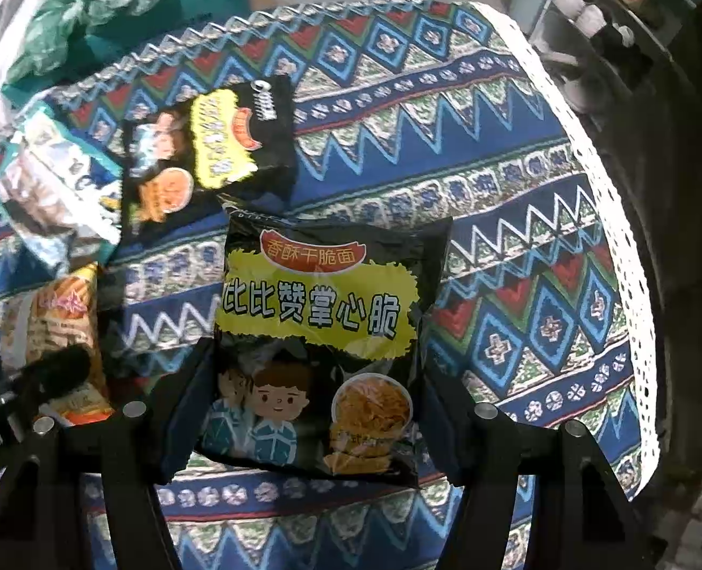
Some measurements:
How far back from the lens is the point at column 377, row 106? Roughly is fine. Tell me briefly. -> About 184 millimetres from the camera.
Depth check: which is nearer the camera, the point at column 526, row 504 or the point at column 366, row 313? Tell me briefly. -> I'd say the point at column 366, row 313.
Tell me the distance from the viewpoint to the point at column 461, row 282. Roughly is fine. Tell me briefly. -> 169 millimetres.
What's the camera depth reading for the point at column 590, row 191? Roughly is fine. Tell me briefly. -> Roughly 154 millimetres from the viewpoint.
Tell me how far into the scene the point at column 506, row 227 sits, measured from the camera. Roughly is fine. Tell me briefly. -> Approximately 169 millimetres.
Let me know the depth of the point at column 509, row 326. Roughly is fine. Tell me briefly. -> Estimated at 163 millimetres.
